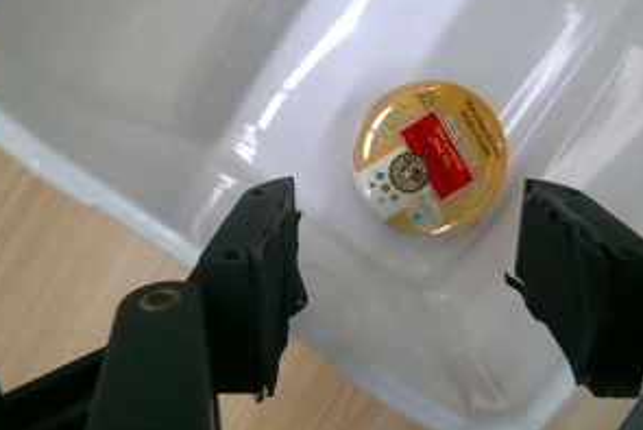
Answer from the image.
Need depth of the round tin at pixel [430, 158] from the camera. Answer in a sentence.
The round tin at pixel [430, 158] lies at roughly 214 mm from the camera.
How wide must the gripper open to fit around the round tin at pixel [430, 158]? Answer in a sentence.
The round tin at pixel [430, 158] is roughly 69 mm across.
